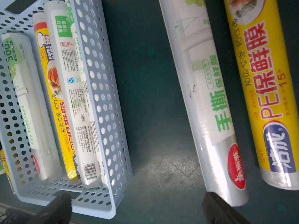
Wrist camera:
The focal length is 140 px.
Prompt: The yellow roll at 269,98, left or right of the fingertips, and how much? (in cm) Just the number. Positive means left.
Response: -13.5

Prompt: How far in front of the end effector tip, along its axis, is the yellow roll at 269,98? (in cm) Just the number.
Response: 8.1

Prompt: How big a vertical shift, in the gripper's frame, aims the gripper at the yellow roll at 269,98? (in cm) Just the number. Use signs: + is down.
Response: -4.3

